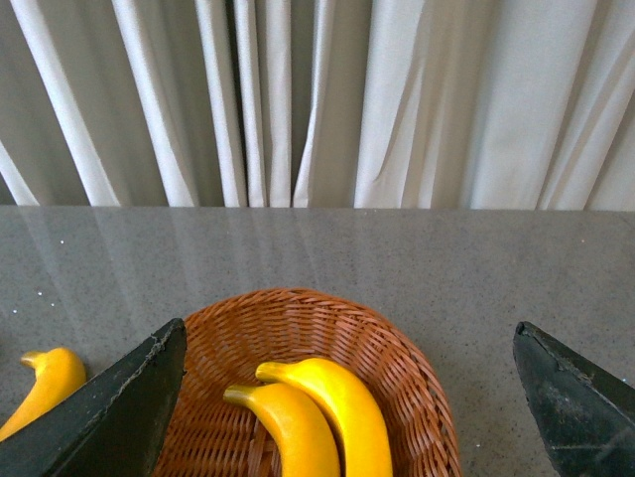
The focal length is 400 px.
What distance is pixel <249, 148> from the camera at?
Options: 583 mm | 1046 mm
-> 583 mm
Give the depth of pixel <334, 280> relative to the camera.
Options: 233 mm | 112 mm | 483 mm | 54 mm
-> 483 mm
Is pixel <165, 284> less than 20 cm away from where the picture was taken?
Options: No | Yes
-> No
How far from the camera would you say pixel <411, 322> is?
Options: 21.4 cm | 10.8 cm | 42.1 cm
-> 42.1 cm
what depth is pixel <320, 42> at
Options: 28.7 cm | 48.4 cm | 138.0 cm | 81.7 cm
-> 48.4 cm
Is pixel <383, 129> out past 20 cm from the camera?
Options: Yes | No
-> Yes
